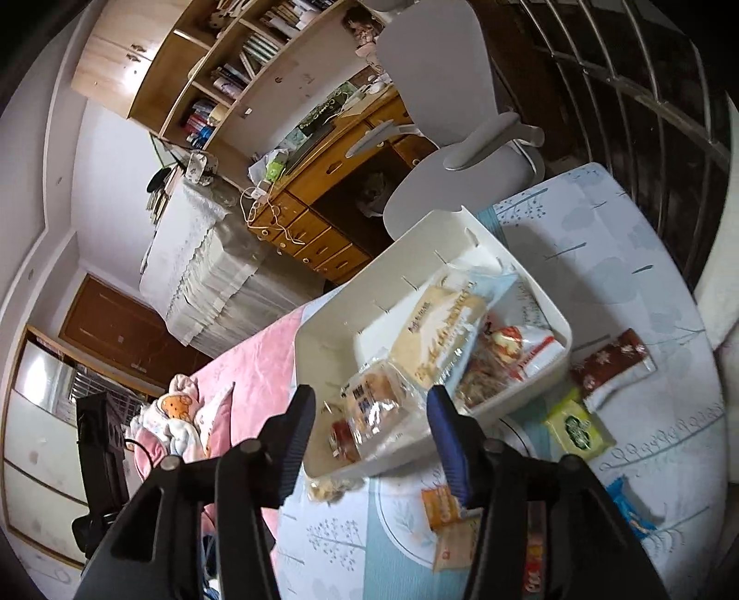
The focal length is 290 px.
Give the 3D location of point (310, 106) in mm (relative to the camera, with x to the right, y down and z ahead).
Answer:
(-343, -1193, 1251)

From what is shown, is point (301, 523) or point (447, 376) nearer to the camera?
point (447, 376)

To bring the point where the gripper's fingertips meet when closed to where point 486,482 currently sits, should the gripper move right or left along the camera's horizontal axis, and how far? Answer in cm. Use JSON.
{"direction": "right", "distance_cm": 3.3}

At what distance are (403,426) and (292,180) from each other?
1184 mm

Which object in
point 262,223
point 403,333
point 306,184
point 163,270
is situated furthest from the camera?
point 163,270

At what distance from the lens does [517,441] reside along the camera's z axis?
0.798 ft

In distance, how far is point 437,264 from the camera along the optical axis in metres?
0.401

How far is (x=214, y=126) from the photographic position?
111.2cm

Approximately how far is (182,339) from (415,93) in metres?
2.643

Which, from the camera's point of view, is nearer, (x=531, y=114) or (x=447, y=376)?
(x=447, y=376)

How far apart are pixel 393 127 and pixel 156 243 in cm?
182.1

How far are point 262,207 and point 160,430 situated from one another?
1.288m

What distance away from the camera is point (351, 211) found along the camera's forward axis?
156.0 cm

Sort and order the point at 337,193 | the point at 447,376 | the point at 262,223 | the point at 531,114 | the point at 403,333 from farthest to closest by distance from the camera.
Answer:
the point at 337,193 > the point at 262,223 > the point at 531,114 > the point at 403,333 > the point at 447,376

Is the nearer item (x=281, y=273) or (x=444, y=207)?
(x=444, y=207)

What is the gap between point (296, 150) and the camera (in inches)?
52.10

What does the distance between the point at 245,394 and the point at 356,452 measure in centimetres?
79.6

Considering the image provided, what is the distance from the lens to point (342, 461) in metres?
0.332

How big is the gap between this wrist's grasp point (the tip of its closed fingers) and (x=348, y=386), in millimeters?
265

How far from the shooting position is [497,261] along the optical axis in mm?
348

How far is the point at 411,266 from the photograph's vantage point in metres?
0.399

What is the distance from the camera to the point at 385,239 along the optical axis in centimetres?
171.0

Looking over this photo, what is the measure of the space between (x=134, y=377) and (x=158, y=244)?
1.905 meters

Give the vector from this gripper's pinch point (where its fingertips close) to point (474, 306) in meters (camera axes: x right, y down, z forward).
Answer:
(0.098, -0.047, 0.129)

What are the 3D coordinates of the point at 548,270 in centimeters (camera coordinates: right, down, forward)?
(21.8, -5.7, 29.3)

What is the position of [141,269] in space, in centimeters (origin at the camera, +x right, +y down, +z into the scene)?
(-200.6, -41.7, 184.5)

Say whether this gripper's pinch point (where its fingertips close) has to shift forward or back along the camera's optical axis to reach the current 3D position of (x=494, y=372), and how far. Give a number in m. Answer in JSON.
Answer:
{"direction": "forward", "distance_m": 0.124}
